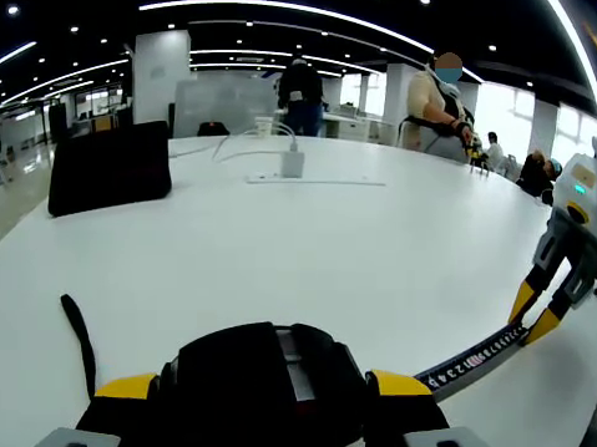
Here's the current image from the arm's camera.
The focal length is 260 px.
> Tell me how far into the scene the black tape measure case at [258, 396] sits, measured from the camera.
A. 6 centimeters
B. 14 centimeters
A
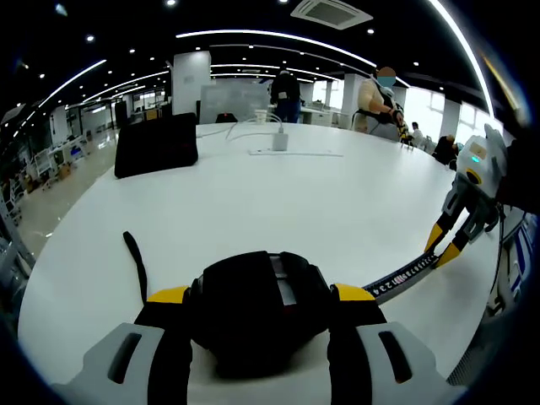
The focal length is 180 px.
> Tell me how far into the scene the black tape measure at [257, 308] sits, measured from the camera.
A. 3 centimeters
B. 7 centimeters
B
